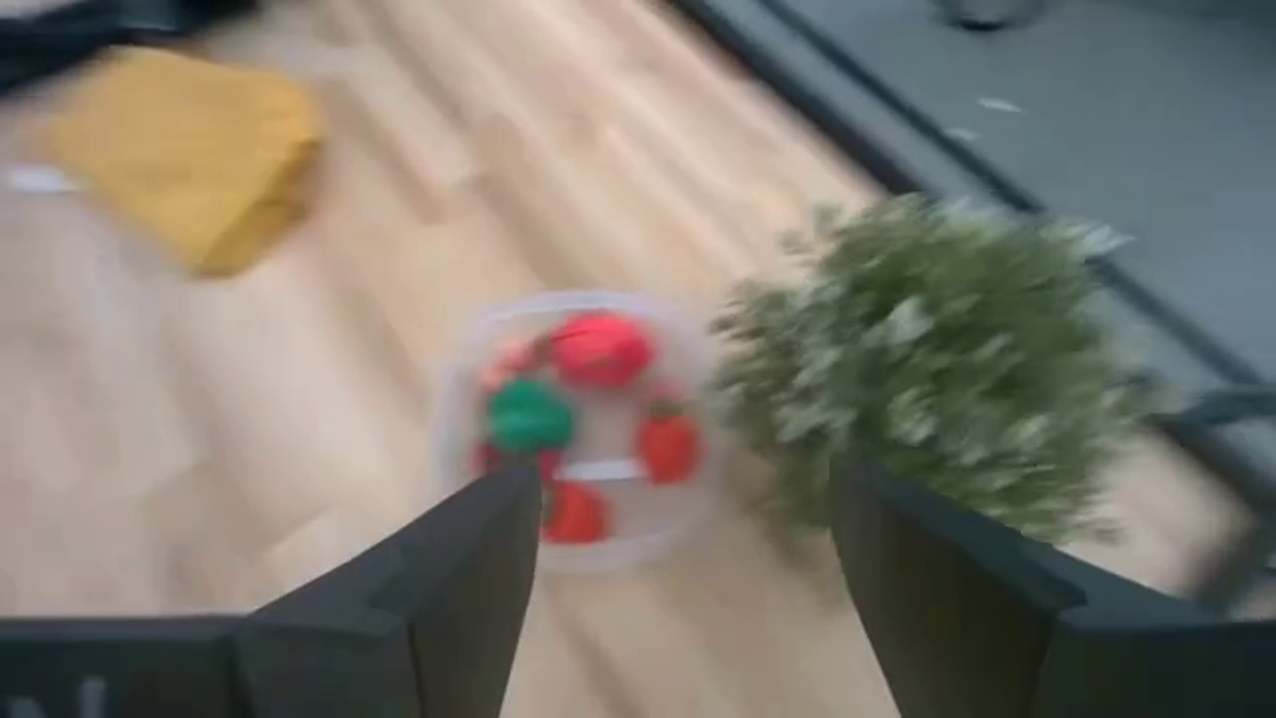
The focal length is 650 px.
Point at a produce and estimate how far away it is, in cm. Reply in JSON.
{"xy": [597, 350], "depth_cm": 40.5}
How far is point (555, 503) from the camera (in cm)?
37.1
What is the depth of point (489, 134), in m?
0.546
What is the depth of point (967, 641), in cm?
7.1
